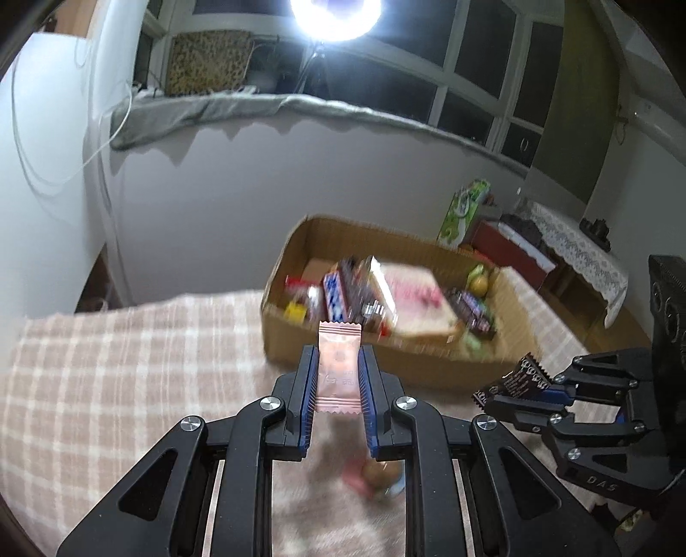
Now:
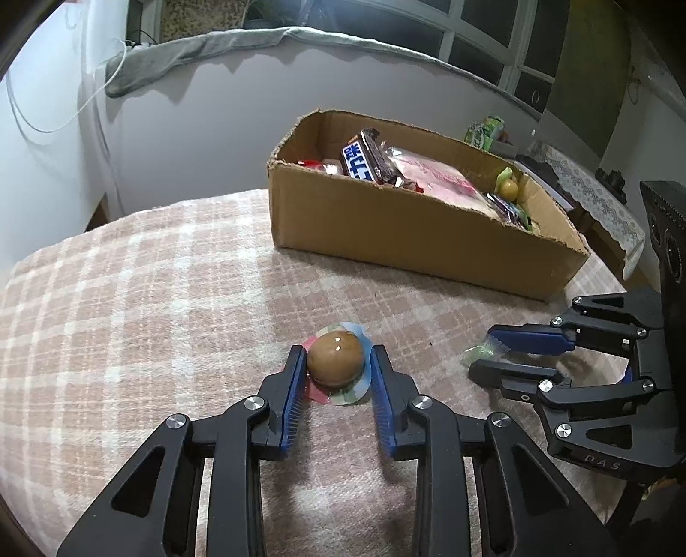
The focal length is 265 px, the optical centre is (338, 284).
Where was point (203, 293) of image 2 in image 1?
[210, 399]
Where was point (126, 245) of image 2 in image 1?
[139, 339]
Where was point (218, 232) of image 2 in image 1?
[218, 339]
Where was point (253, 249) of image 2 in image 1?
[248, 361]
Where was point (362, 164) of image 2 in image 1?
[339, 301]
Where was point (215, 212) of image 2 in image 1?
[215, 317]
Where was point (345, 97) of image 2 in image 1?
[337, 169]
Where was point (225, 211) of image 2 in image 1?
[224, 317]
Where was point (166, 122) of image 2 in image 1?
[166, 183]
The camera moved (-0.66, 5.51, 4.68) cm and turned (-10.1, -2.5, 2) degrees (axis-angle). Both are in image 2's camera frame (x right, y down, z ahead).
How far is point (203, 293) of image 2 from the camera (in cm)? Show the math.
In image 1: (210, 399)
Lens distortion: too large to triangulate
Depth ≈ 14.9 cm
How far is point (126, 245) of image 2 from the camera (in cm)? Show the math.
In image 1: (139, 339)
Lens distortion: too large to triangulate
Depth ≈ 16.3 cm
